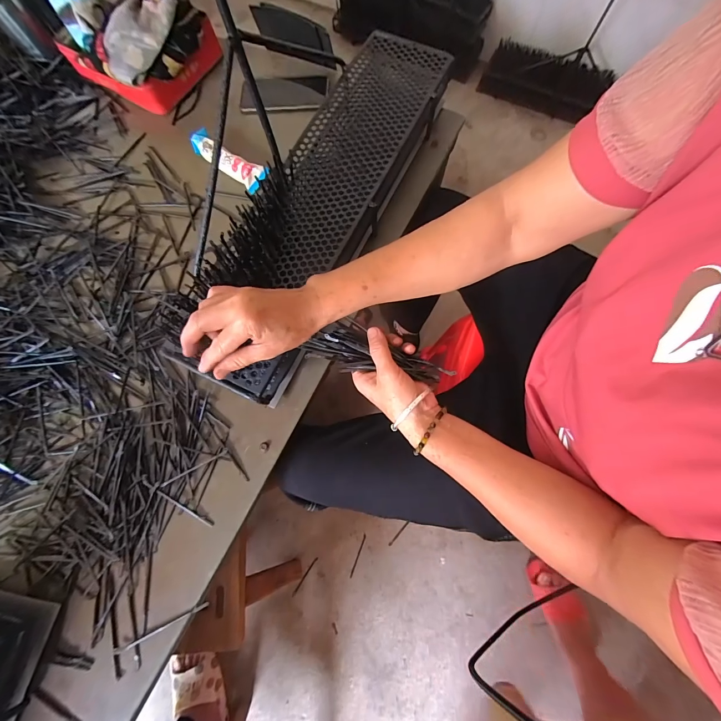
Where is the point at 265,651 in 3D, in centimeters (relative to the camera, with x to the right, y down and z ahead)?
(-24.4, 74.6, 84.1)

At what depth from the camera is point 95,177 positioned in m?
0.583

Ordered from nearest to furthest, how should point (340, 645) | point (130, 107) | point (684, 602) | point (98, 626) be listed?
point (684, 602), point (98, 626), point (130, 107), point (340, 645)

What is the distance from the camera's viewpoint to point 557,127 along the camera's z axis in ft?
4.279

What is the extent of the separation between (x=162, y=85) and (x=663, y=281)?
81.1 centimetres

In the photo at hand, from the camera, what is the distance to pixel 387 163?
46.8cm

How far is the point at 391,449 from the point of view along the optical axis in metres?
0.450

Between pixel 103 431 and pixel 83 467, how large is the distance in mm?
55

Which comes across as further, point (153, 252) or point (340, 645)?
point (340, 645)

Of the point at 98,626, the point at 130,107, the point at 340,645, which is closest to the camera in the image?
the point at 98,626

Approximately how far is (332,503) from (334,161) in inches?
19.52

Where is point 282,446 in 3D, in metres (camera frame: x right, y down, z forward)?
(-0.108, 0.120, 0.455)

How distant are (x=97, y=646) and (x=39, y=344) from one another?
1.348 ft

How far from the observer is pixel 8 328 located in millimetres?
500

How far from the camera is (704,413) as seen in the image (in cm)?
18.6

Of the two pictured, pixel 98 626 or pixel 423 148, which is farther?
pixel 423 148

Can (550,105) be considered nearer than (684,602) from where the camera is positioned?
No

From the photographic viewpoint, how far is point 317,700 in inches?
32.34

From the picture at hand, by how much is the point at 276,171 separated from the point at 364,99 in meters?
0.194

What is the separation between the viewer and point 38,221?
1.815 feet

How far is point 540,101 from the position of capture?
4.345 feet

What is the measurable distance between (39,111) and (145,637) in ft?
3.053

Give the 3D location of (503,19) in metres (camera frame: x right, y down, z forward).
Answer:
(0.573, -1.370, 1.319)
